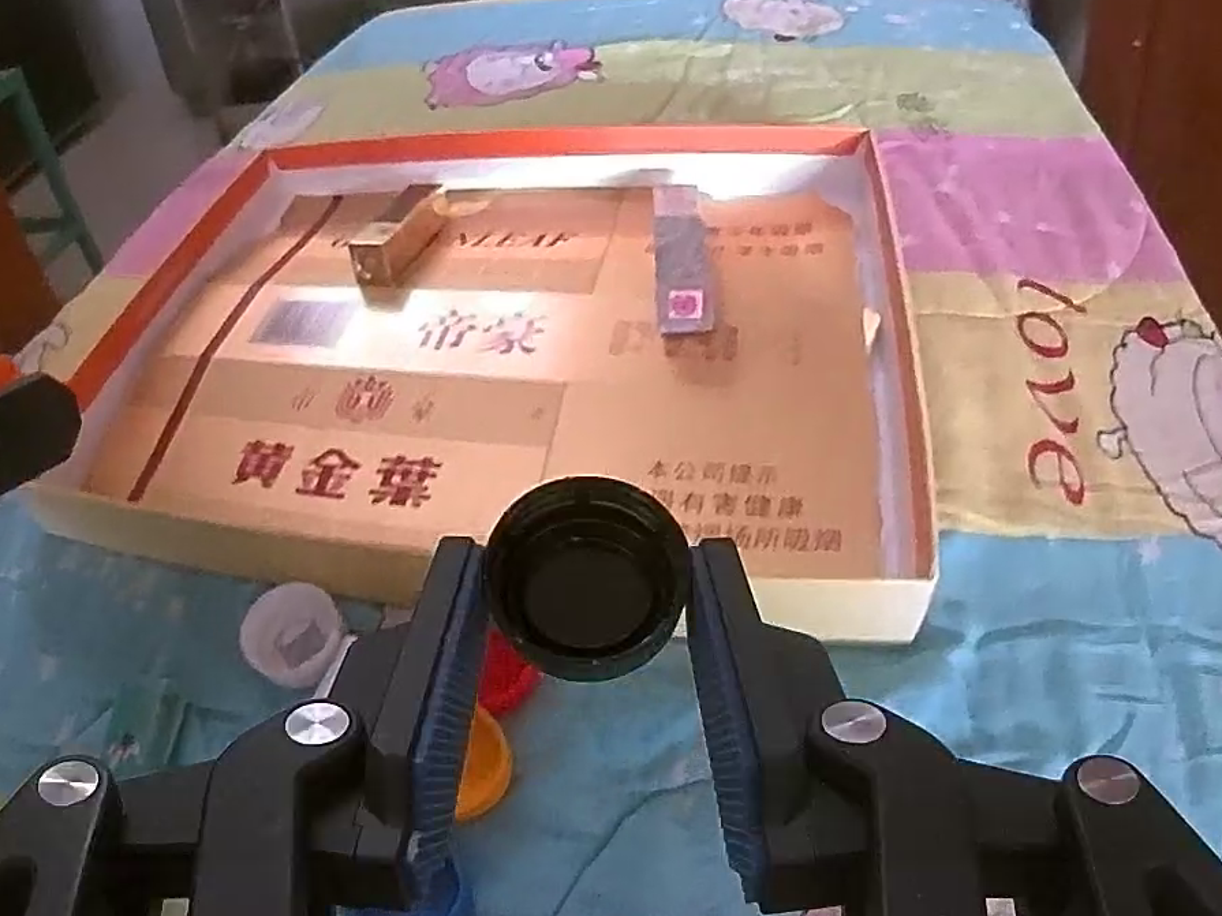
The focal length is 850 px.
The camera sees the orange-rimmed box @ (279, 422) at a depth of 11.3 in.
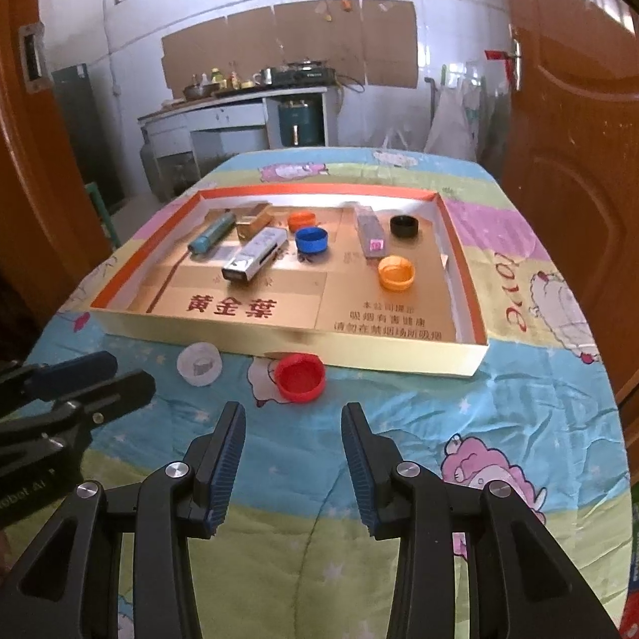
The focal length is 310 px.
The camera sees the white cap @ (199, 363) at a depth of 7.8 in.
